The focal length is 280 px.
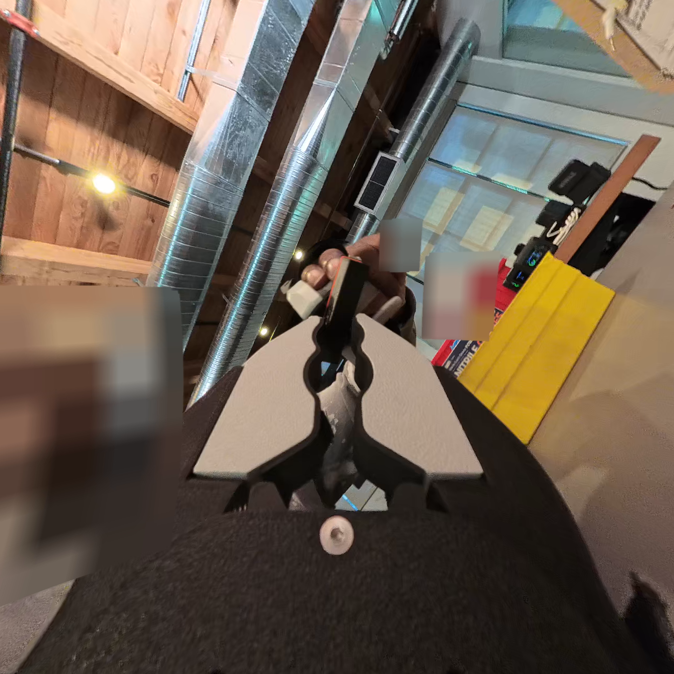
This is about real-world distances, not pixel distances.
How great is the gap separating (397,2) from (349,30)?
491 mm

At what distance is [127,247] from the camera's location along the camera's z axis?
2.434m

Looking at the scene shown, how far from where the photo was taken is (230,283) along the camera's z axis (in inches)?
126.25

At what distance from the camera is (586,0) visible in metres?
0.281

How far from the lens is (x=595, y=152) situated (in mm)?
3180

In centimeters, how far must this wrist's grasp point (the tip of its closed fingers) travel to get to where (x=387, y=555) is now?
10.7

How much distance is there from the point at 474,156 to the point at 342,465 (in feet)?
15.137

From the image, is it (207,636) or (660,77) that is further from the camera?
(660,77)

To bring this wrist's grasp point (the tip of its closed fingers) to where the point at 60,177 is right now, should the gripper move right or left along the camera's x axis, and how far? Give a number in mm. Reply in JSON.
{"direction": "left", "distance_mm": 1854}

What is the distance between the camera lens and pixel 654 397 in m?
0.184

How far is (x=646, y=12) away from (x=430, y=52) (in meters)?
4.710

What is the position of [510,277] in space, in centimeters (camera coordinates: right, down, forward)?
(45.7, -15.6, 74.6)

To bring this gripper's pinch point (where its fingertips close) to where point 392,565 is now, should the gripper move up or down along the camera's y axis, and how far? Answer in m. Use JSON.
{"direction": "down", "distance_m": 0.046}

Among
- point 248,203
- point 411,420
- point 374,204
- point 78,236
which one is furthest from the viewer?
point 374,204

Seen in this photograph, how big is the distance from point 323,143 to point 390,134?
1.757 meters

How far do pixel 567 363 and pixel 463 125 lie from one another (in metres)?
4.747

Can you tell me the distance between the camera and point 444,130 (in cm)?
394.0

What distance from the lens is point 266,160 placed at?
286.1cm

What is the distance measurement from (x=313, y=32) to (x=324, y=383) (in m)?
2.990

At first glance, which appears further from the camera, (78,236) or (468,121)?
(468,121)

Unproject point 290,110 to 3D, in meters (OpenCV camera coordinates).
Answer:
(-0.462, -2.231, 2.789)

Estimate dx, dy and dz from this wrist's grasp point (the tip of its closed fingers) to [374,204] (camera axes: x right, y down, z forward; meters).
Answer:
(0.462, -1.648, 3.381)

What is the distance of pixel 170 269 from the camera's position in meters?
2.172

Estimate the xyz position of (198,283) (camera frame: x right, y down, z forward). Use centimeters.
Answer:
(-118.2, -45.9, 240.8)

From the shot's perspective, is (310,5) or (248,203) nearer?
(310,5)

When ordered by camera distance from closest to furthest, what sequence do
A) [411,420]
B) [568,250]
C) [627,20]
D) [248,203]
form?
[411,420] < [627,20] < [568,250] < [248,203]

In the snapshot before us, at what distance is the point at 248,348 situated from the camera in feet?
10.603
